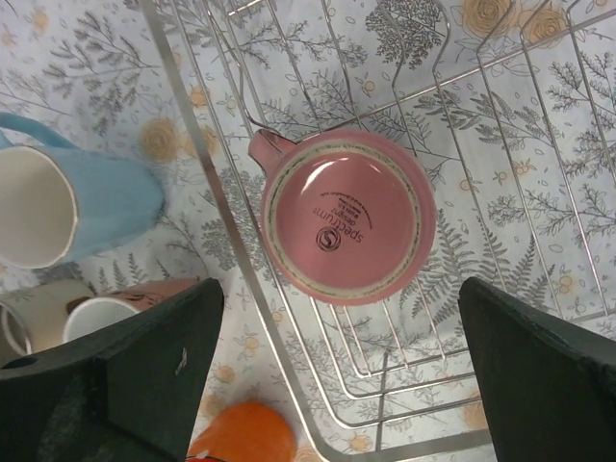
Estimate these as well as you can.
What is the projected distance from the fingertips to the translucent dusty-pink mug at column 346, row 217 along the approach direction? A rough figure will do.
Approximately 5 cm
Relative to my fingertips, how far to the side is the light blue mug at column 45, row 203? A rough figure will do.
Left by 23 cm
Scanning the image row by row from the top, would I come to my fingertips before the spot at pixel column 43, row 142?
No
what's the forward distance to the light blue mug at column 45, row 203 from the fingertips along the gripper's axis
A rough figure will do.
Approximately 14 cm
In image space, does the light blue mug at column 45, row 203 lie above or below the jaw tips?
Above
